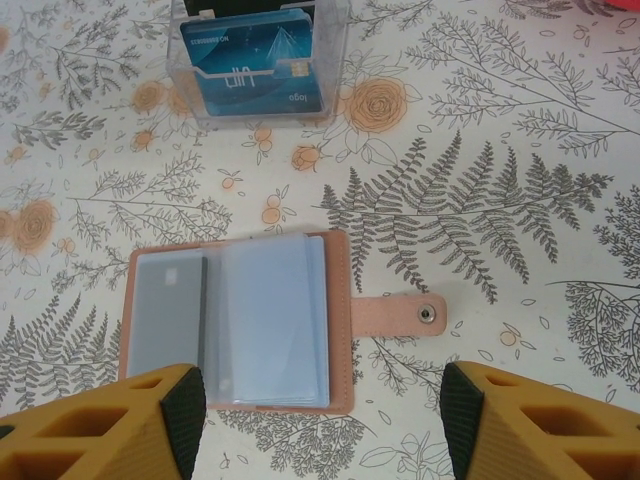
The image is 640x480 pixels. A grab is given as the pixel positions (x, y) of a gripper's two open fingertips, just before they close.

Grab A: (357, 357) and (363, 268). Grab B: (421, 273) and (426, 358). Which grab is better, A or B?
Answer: B

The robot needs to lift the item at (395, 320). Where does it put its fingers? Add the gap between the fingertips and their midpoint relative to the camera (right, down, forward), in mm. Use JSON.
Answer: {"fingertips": [[412, 275], [418, 356]], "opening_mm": 43, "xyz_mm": [51, 41, 214]}

